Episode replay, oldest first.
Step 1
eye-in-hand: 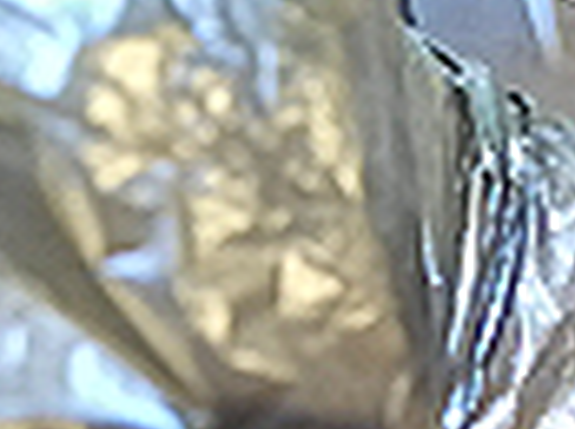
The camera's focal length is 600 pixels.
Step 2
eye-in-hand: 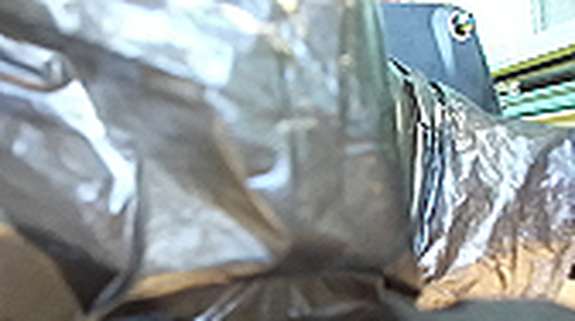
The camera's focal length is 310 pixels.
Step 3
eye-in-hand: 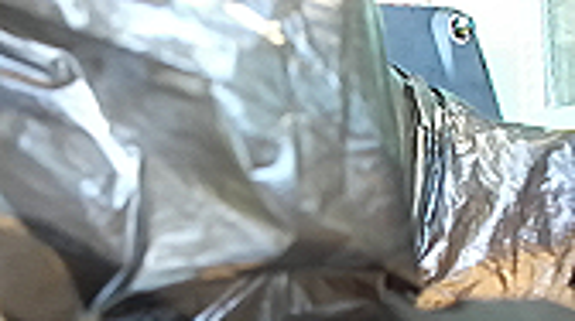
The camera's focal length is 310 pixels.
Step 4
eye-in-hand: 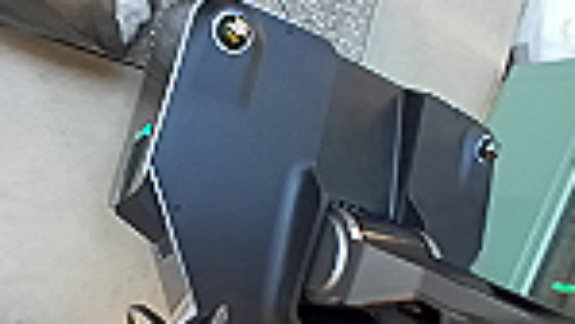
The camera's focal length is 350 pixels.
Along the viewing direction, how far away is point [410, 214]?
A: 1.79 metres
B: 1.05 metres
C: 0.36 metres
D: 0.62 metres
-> D
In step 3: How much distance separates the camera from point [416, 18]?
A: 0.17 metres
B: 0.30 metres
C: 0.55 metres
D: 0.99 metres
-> C
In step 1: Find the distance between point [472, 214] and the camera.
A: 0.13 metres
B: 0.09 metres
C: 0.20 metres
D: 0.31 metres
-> A
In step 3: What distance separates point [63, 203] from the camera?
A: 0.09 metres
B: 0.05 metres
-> A
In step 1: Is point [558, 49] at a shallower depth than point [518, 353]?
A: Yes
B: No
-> B
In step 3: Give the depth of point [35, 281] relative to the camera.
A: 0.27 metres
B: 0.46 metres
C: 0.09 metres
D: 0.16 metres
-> C
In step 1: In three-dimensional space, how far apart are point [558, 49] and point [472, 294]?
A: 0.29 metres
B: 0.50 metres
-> B
